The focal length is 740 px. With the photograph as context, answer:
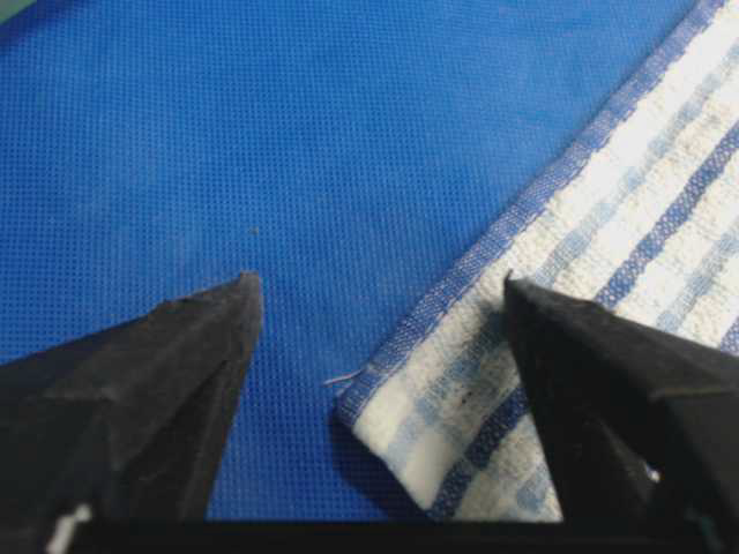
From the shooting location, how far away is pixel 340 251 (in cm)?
16.2

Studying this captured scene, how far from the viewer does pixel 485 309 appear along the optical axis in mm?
155

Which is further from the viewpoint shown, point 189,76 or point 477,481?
point 189,76

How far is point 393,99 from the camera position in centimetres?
17.4

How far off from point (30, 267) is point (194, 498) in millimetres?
65

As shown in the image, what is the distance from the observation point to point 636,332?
113mm

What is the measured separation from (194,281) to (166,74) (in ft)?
0.17

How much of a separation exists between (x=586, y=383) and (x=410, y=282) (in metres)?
0.06

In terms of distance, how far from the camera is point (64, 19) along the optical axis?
17.5cm

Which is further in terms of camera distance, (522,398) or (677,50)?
(677,50)

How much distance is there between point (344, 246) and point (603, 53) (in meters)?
0.08

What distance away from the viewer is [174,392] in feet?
0.34

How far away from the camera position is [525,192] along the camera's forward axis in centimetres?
16.8

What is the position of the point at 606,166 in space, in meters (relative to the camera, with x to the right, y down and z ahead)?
(0.058, -0.025, 0.171)

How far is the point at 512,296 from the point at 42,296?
0.10 metres

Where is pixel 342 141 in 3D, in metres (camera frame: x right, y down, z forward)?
(-0.003, -0.030, 0.170)

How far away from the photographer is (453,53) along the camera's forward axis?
180 mm

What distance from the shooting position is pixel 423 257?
0.531ft

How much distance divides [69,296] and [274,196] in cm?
4.8

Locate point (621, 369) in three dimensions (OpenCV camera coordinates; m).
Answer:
(0.036, 0.013, 0.099)
